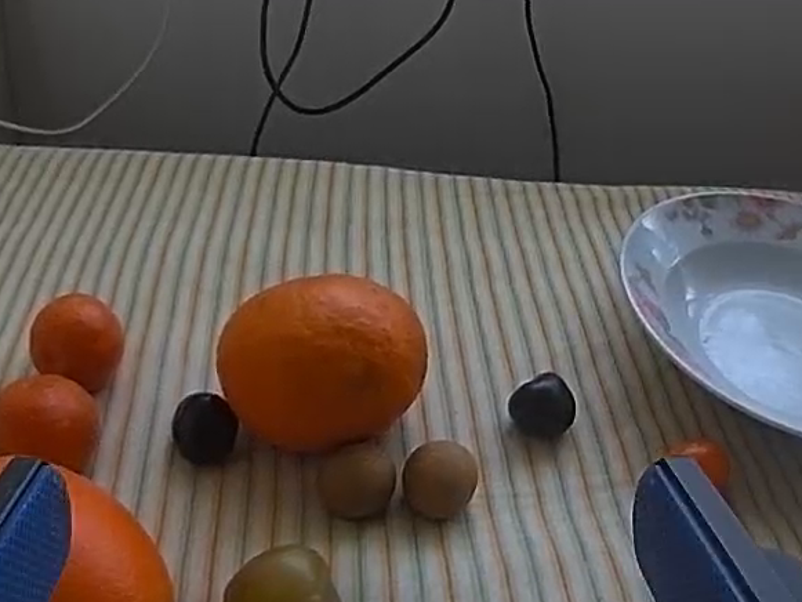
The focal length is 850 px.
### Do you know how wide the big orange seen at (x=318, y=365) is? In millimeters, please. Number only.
70

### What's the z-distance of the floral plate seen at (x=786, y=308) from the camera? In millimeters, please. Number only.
372

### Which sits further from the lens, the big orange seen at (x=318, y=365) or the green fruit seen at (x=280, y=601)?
big orange

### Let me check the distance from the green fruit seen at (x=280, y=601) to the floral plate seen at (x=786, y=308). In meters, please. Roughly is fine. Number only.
0.28

